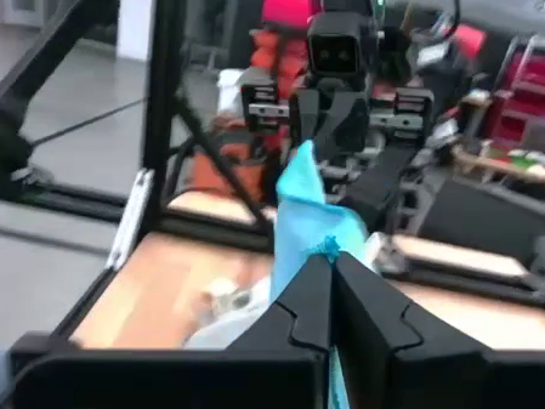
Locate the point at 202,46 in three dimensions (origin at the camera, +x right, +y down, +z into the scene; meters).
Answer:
(-0.951, -2.145, 5.357)

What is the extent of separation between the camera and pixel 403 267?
668 mm

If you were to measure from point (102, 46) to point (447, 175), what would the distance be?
5.302 meters

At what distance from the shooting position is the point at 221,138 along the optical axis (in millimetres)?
2293

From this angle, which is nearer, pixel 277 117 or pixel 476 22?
pixel 277 117

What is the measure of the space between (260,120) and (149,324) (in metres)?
0.272

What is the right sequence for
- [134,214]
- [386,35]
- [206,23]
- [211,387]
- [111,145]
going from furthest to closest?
[206,23] → [111,145] → [134,214] → [386,35] → [211,387]

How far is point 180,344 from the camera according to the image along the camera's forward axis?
45.3 centimetres

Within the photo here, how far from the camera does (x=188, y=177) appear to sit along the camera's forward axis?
2.424 meters

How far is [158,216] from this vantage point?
64.6 cm

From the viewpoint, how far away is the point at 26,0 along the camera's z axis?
17.329 ft

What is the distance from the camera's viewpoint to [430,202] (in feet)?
6.926

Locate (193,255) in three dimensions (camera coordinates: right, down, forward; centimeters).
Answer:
(-12.2, 7.9, 62.0)

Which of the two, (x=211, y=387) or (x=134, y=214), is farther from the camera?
(x=134, y=214)

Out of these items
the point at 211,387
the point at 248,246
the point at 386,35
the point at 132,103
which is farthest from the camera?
the point at 132,103

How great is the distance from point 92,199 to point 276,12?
6.648 ft

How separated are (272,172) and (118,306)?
1924 millimetres

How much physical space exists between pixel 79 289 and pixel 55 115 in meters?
2.318

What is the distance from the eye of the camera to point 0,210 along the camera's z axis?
2067 millimetres

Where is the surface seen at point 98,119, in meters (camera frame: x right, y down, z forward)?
(-1.562, -0.767, 3.595)

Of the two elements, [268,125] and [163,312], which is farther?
[163,312]

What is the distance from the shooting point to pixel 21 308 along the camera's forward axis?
58.85 inches

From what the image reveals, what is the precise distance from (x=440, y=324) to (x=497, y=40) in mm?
5275
